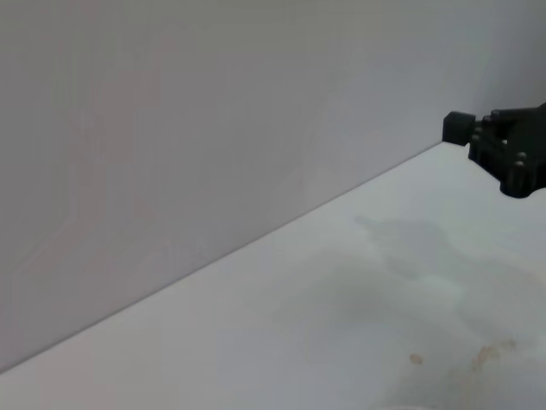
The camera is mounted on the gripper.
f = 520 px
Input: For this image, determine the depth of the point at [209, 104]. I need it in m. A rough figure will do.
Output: 0.48 meters
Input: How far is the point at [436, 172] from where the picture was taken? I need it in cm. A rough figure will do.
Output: 71 centimeters
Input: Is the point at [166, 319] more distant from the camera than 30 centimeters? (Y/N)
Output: Y
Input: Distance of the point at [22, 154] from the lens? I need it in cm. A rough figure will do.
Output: 40 centimeters
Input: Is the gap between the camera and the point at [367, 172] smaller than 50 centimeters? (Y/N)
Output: N
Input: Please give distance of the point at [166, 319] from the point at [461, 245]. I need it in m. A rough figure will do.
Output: 0.33 meters
